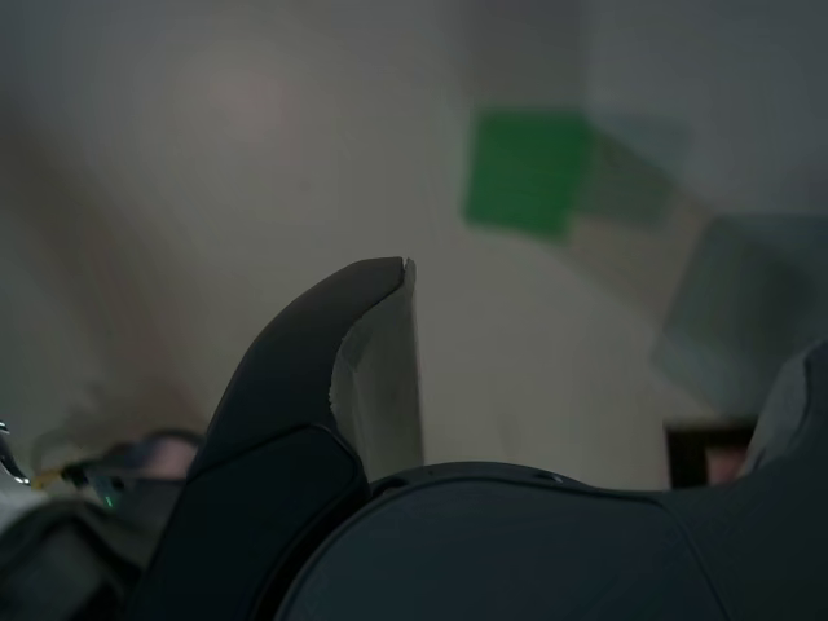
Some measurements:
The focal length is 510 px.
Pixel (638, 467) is 0 cm above the table.
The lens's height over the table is 23 cm.
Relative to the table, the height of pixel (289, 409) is 17 cm.
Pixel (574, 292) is 0 cm above the table.
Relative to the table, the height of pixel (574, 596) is 19 cm.
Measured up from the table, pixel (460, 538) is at 19 cm.
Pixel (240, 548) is 19 cm above the table.
